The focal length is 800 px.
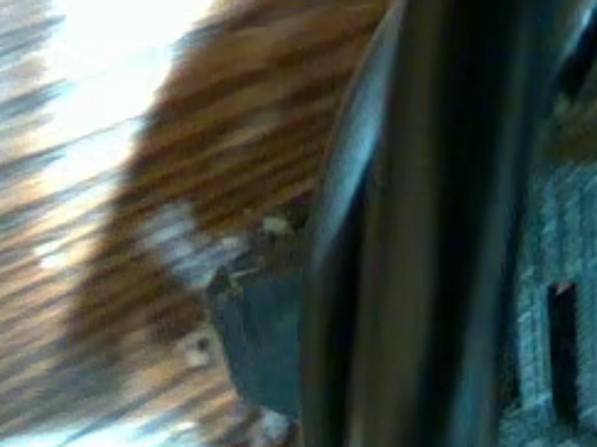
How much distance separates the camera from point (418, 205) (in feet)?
0.179

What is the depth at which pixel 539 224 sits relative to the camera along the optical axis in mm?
61

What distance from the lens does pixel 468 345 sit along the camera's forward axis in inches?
2.17

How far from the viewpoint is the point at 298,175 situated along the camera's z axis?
3.75 inches

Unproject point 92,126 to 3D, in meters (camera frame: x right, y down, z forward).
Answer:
(-0.020, -0.010, 0.083)

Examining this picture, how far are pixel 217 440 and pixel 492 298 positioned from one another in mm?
60

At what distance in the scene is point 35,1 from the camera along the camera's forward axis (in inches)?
3.00

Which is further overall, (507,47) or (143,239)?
(143,239)

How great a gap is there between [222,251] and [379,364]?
0.041m

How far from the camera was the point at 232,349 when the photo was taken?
0.279 ft

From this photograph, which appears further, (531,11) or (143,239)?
(143,239)

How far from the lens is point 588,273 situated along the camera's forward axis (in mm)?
61

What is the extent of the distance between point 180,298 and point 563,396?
0.046 m

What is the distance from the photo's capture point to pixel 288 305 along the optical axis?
7.6cm

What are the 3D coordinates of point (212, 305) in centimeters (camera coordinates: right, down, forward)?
(-0.9, 0.9, 8.7)

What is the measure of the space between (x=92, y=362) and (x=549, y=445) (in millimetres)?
51

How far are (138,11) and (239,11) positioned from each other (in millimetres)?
10

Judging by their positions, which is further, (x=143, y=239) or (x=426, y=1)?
(x=143, y=239)

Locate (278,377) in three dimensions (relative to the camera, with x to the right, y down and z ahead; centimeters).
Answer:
(-0.2, 1.6, 8.2)

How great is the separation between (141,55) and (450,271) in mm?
43

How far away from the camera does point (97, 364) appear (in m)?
0.094
